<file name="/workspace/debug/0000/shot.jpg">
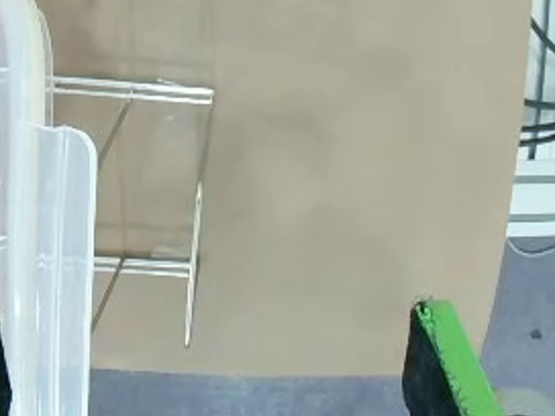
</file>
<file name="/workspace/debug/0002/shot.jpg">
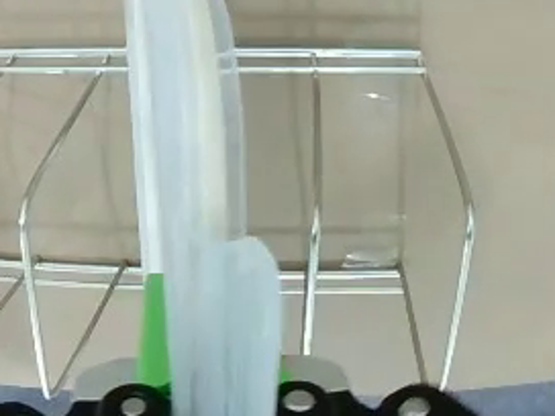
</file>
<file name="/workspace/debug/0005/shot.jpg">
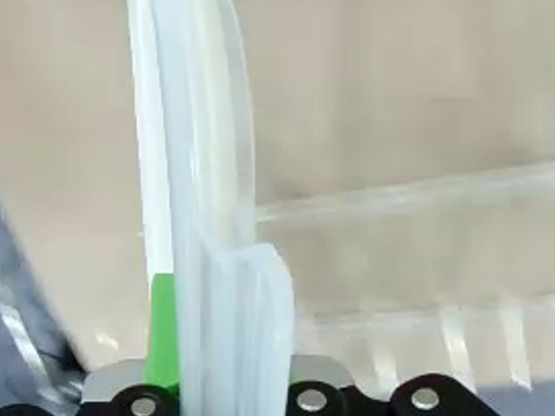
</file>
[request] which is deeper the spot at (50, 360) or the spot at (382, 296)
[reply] That's the spot at (50, 360).
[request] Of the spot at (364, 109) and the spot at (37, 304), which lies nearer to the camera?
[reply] Closer: the spot at (364, 109)
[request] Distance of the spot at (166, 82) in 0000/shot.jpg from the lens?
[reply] Roughly 33.4 cm from the viewpoint.
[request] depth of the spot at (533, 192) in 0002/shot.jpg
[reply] Roughly 27.8 cm from the viewpoint.
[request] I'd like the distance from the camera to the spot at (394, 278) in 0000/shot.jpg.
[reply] The depth is 38.1 cm.
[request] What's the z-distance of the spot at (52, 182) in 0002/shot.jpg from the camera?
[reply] 28.0 cm from the camera.
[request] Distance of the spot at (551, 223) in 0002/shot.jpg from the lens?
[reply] The spot at (551, 223) in 0002/shot.jpg sits about 28.5 cm away.
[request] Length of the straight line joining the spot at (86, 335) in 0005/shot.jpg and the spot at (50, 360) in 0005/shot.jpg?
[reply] About 147.1 cm, straight-line.
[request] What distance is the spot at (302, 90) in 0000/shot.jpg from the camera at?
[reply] Looks like 34.0 cm.
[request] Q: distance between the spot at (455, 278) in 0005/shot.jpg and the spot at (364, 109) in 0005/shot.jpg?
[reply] Just about 12.8 cm.
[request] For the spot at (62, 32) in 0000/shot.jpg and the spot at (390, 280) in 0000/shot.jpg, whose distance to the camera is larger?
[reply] The farther one is the spot at (390, 280) in 0000/shot.jpg.
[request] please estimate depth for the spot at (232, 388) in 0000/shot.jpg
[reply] It's 146.7 cm away.
